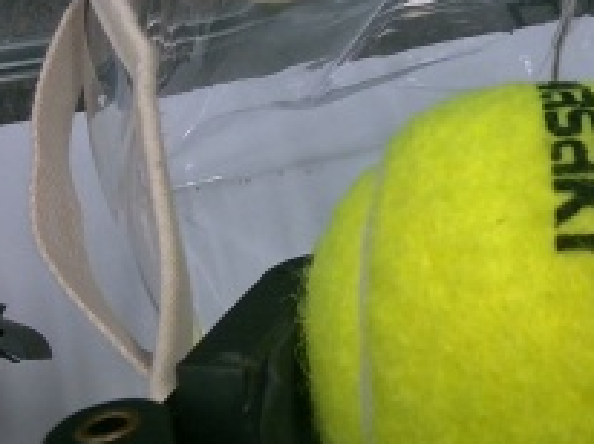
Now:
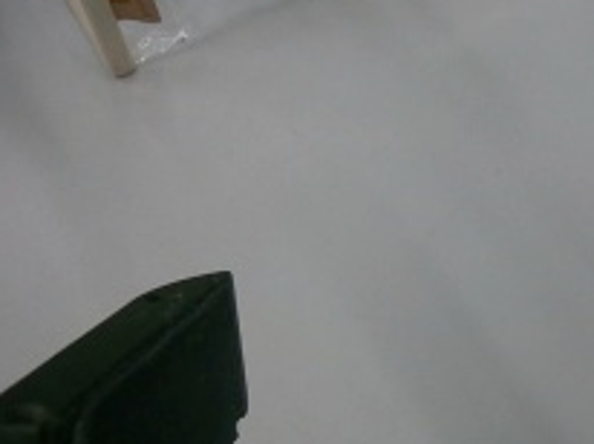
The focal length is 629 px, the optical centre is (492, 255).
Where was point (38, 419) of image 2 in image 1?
on the gripper
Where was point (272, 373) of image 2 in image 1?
out of view
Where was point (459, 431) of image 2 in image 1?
out of view
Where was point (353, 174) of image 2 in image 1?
out of view
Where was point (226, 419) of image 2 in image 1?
on the gripper
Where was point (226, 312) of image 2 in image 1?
on the gripper
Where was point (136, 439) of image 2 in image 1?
on the gripper
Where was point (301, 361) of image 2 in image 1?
out of view
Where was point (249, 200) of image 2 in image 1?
out of view
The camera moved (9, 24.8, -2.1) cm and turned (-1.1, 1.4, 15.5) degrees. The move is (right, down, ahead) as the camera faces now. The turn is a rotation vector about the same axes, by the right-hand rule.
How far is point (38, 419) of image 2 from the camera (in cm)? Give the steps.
Same point in image 1: it moves with the camera, so can't triangulate
Depth by eye ≈ 5.4 cm
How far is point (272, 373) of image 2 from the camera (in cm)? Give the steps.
Same point in image 1: out of view, so can't triangulate
Depth by eye ≈ 23.2 cm
